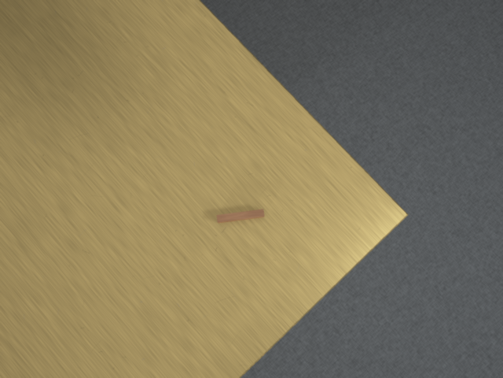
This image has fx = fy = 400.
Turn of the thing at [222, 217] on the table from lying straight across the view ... 7 deg
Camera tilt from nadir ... 7 deg
